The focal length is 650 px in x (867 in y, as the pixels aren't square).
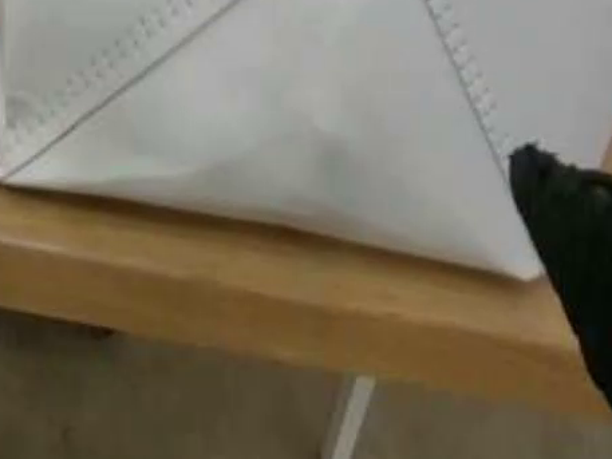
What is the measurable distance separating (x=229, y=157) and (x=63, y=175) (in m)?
0.059

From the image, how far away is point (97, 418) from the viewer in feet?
3.601

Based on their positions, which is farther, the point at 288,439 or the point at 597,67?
the point at 288,439

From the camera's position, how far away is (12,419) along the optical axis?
1.044 meters

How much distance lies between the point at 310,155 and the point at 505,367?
98 millimetres

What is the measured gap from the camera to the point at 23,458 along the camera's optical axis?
1.001 meters

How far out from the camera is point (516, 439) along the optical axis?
1.382m

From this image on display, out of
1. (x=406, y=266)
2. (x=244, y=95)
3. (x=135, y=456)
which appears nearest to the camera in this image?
(x=244, y=95)

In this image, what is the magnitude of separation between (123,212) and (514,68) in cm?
13.8

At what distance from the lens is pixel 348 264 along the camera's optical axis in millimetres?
252

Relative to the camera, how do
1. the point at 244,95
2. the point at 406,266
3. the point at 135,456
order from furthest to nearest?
1. the point at 135,456
2. the point at 406,266
3. the point at 244,95

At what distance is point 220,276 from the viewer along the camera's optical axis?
233 millimetres

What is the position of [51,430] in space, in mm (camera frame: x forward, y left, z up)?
(1052, 423, -253)

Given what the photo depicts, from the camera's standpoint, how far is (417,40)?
20.6 cm

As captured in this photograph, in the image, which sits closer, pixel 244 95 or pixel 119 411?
pixel 244 95

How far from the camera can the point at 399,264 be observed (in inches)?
10.20

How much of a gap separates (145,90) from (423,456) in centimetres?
114.9

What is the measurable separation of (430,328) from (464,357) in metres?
0.017

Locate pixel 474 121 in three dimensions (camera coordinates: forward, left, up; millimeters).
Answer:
(220, -53, 27)

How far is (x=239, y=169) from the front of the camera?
21.8 centimetres

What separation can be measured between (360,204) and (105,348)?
3.560ft

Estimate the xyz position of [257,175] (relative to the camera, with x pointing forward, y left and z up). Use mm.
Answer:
(220, 17, 13)

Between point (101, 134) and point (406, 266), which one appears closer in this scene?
point (101, 134)
